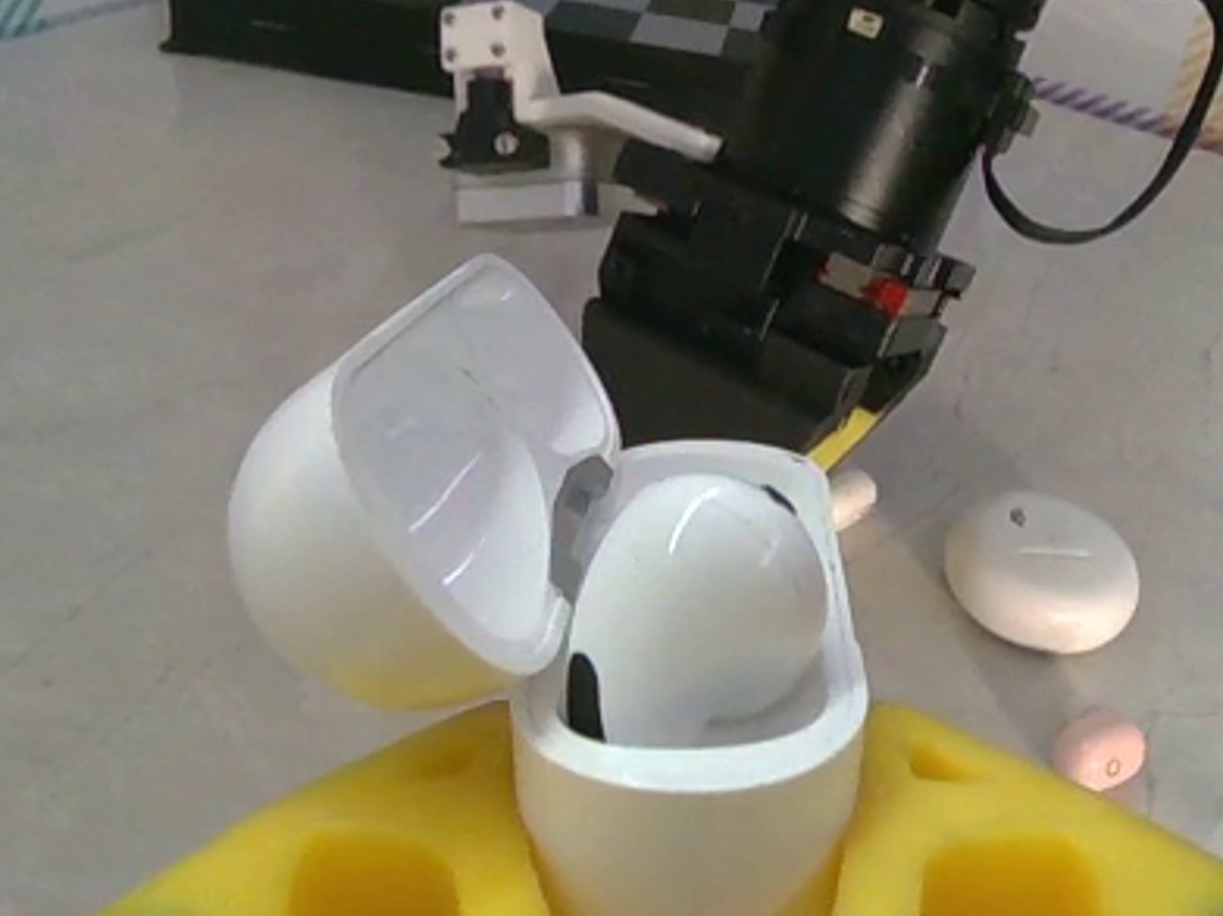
Q1. Does the white pebble-shaped plastic charging case seen at (1043, 576) measure over 11 cm across? Reply YES or NO.
A1. NO

Q2. Identify the direction, left or right, in which the white pebble-shaped plastic charging case seen at (1043, 576) must move to be horizontally centred in the picture.
A2. left

